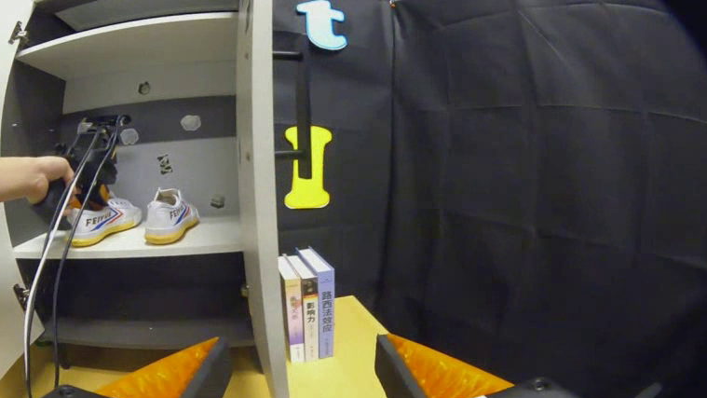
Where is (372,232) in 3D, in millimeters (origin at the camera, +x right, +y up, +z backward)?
(74, -145, -1132)

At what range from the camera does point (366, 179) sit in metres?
1.081

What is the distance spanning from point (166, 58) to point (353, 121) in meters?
0.662

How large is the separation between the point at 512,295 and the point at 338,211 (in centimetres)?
66.2

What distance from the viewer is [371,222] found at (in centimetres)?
112.1

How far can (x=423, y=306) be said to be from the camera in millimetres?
1061

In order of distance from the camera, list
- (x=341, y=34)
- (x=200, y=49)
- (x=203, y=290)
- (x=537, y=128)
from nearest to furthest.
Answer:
1. (x=200, y=49)
2. (x=203, y=290)
3. (x=537, y=128)
4. (x=341, y=34)

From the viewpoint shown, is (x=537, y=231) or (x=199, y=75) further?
(x=537, y=231)

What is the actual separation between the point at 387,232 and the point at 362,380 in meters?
0.735

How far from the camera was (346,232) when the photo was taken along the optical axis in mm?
1051

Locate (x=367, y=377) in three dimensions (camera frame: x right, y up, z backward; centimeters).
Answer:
(4.8, -41.7, -51.8)

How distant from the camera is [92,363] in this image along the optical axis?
1.174 ft

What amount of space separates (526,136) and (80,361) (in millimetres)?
1312

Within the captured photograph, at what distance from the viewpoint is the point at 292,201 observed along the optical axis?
0.909 m

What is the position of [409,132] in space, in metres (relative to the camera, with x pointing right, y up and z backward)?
(0.220, 0.284, -1.101)

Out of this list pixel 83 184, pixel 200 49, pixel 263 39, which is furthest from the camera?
pixel 200 49

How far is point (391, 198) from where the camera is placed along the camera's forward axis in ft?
3.787

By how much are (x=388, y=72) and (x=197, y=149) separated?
2.782 ft

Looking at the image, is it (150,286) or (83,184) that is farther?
(150,286)

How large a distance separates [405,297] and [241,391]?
81.3cm

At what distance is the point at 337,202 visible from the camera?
101.2cm

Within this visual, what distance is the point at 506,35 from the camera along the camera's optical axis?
2.320 feet

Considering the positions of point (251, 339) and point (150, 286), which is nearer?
point (251, 339)
